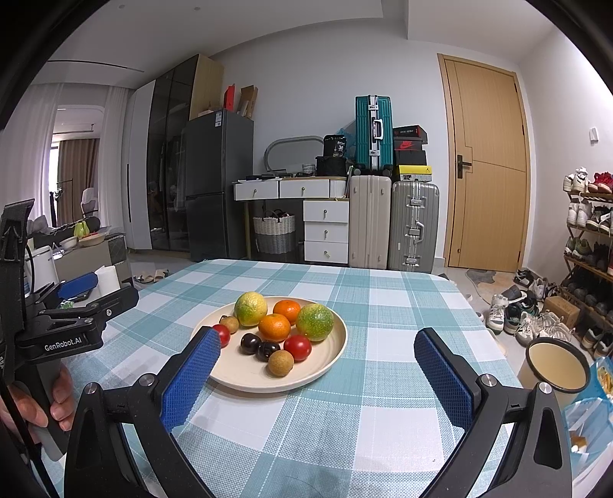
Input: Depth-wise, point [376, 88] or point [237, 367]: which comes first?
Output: point [237, 367]
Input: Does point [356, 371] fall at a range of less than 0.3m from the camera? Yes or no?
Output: yes
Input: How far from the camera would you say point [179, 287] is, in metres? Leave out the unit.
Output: 0.48
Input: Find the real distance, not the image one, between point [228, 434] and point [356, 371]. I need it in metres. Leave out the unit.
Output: 0.16
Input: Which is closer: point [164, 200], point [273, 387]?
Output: point [273, 387]
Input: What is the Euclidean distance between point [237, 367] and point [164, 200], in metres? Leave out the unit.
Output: 2.79
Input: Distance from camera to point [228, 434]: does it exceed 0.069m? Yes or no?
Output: yes
